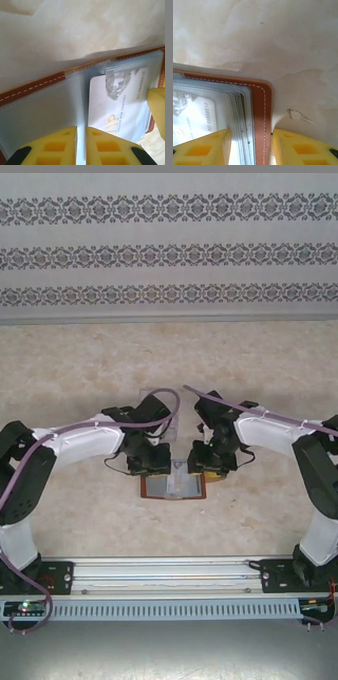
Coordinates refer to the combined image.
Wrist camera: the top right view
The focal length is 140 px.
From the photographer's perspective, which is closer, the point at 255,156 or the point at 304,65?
the point at 304,65

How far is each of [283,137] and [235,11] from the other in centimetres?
7.0

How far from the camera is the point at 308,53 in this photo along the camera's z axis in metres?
0.062

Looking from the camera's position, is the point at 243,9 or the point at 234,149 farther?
the point at 234,149

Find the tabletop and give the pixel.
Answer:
[300,116]

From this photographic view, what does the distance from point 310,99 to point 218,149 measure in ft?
0.172

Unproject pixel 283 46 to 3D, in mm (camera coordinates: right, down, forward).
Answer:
(13, -17, 63)

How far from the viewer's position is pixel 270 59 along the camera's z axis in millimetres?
68

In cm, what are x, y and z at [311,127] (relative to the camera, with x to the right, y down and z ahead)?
(3.3, 2.7, 8.0)

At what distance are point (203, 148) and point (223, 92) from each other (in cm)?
3.1

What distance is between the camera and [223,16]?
65 mm

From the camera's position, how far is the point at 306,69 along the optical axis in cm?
6.5

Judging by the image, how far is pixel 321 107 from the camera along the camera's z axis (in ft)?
0.237

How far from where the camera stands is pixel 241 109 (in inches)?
3.12

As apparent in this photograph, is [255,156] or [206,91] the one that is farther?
[255,156]

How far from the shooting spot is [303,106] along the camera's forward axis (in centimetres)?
7.5

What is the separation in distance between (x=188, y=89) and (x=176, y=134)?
51 mm

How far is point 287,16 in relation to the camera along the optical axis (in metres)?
0.057
